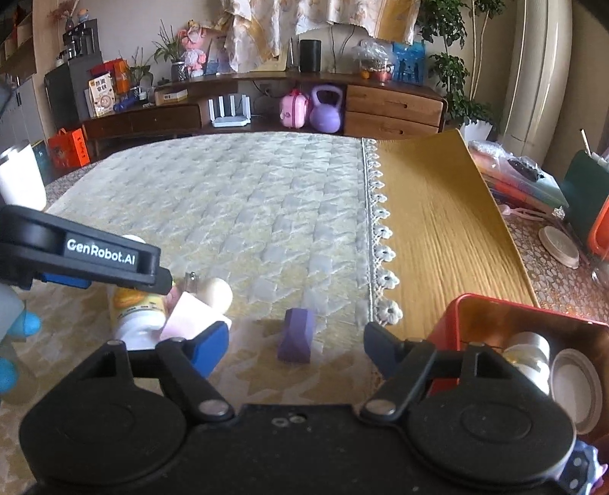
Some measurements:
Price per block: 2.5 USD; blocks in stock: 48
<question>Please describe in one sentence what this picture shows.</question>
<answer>A black robotic gripper is positioned over a table with a patterned, lace-edged covering, on which a small purple block and other small items rest, with a red container to the right and a wooden cabinet in the background.</answer>
<question>Which is nearest the camera out of the point @ (438, 229) and point (486, 77)?</question>
<answer>The point @ (438, 229).</answer>
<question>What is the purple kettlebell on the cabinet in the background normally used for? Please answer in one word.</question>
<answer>Exercise</answer>
<question>Point (262, 29) is how far from the point @ (438, 229)? Roughly is fine.</question>
<answer>1634 millimeters.</answer>
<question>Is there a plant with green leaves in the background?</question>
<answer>Yes, there is.</answer>
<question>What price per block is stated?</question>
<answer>The stated price per block is 2.5 USD.</answer>
